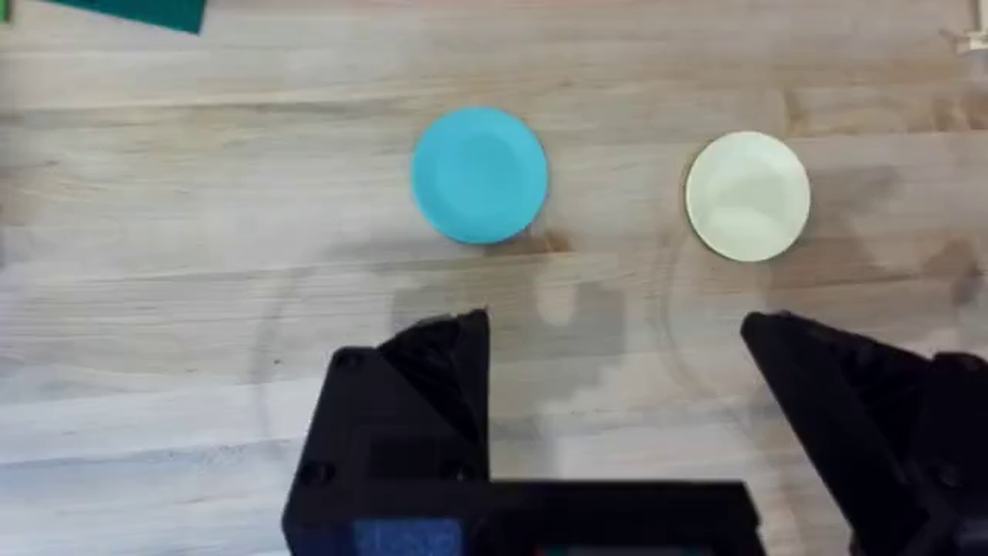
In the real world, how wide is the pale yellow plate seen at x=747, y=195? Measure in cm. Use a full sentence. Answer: In reality, the pale yellow plate seen at x=747, y=195 is 11.7 centimeters wide.
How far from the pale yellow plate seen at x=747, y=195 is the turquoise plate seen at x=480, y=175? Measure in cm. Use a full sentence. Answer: The estimated distance from the pale yellow plate seen at x=747, y=195 to the turquoise plate seen at x=480, y=175 is 23.9 centimeters.
